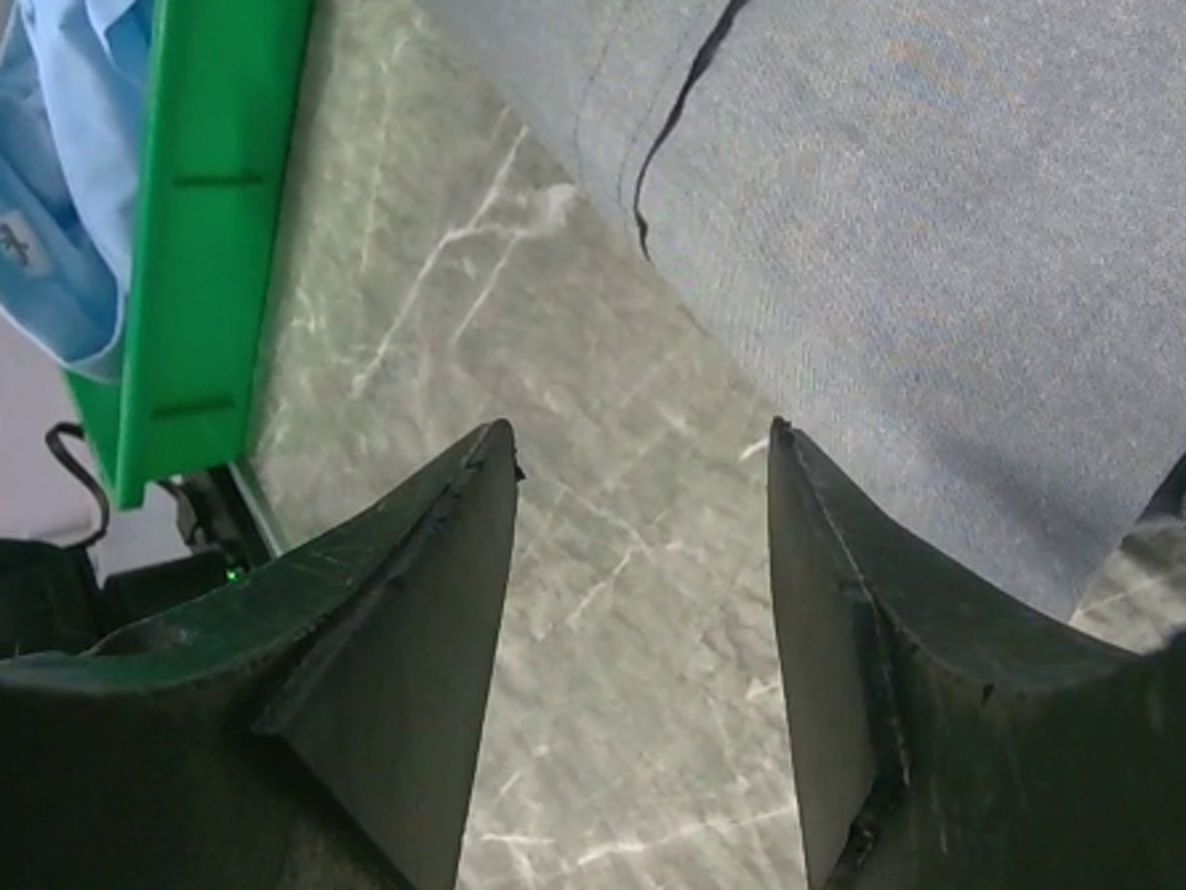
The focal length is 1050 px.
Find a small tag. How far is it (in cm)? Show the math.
Position in the image: (9, 230)
Endpoints: (2, 217), (35, 275)
Size in the image = √((35 − 2)² + (275 − 217)²) = 67 px
Real size ≈ 3.1 cm
Depth = focal length × real size ÷ size in the image = 1050 × 3.1 ÷ 67 = 48.6 cm
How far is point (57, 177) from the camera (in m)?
0.503
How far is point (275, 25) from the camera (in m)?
0.418
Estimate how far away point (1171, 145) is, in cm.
14.0
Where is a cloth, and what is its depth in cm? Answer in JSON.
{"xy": [1083, 57], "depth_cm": 14.7}
